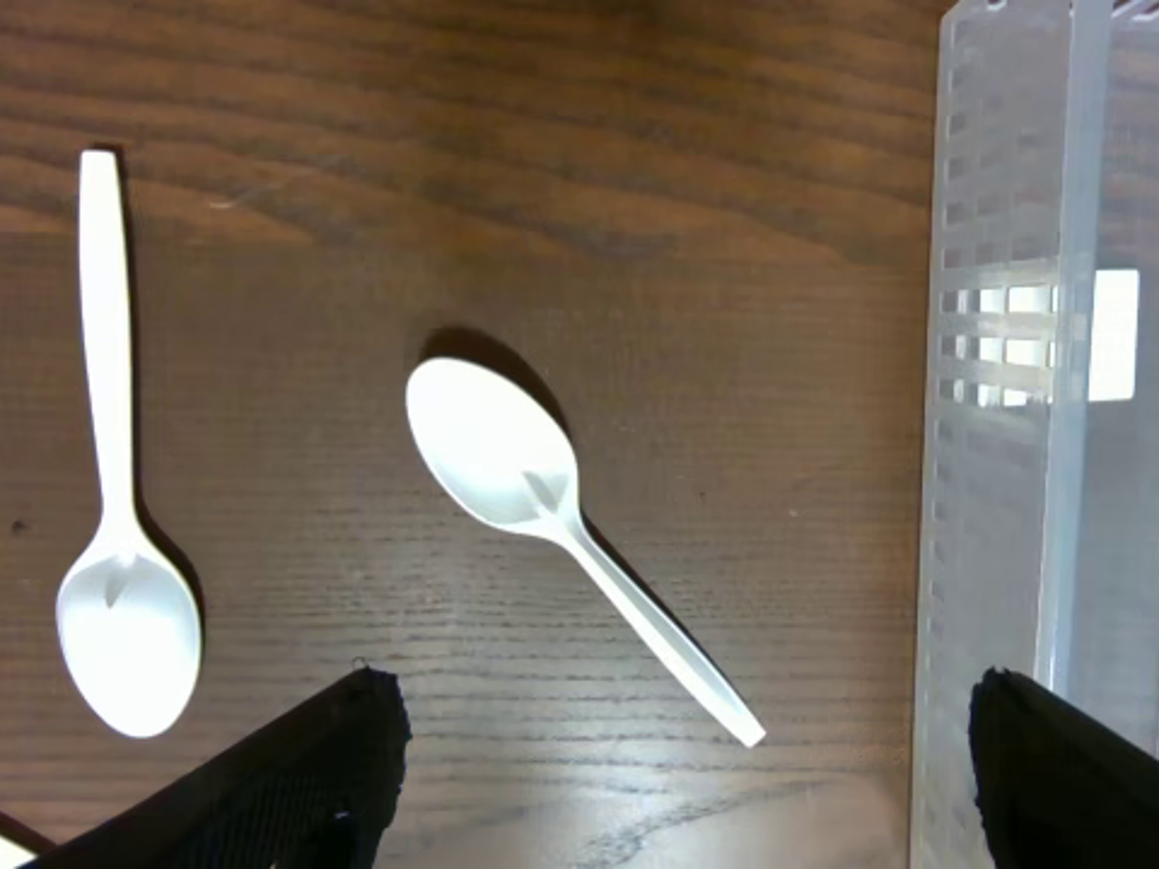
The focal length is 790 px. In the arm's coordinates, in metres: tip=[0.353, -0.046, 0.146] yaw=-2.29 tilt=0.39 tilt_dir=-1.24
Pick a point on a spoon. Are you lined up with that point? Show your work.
Spoon: pixel (493, 445)
Where the gripper would land: (577, 487)
Error right in the image ≈ -0.025 m
Error up in the image ≈ 0.013 m
Image right, in the arm's axes = (cos(yaw), sin(yaw)) = (cos(-2.29), sin(-2.29)) = (-0.659, -0.752)
Image up, in the arm's axes = (-sin(yaw), cos(yaw)) = (0.752, -0.659)
Move = error right × image right + error up × image up = -0.025 × (-0.659, -0.752) + 0.013 × (0.752, -0.659) = (0.026, 0.010) m
Target = tip + move = (0.353, -0.046) + (0.026, 0.010) = (0.379, -0.036) m
Length of the move = √(0.026² + 0.010²) = 0.028 m
Lined up (within 0.02 m)? 0.028 ≥ 0.02, so no
